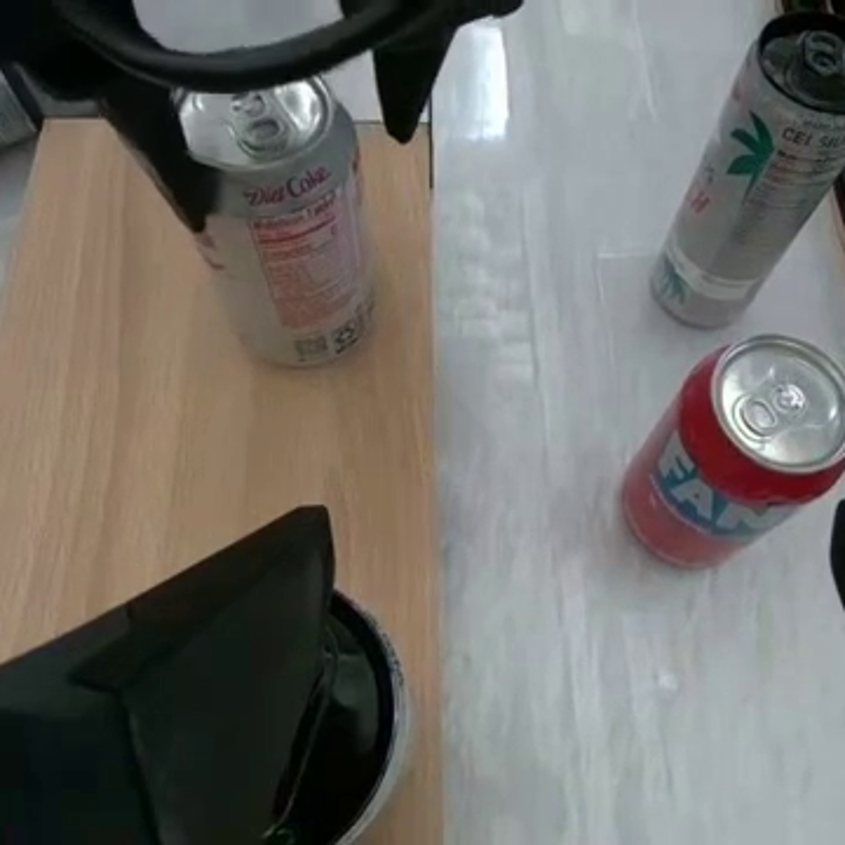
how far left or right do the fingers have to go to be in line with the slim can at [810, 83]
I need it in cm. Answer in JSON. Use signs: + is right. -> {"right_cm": 10.3}
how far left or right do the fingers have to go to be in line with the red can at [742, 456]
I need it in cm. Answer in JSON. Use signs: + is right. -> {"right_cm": 6.7}
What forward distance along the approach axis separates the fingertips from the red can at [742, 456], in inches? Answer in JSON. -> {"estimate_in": 5.7}
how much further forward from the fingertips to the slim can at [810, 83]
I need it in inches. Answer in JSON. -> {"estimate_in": 8.8}
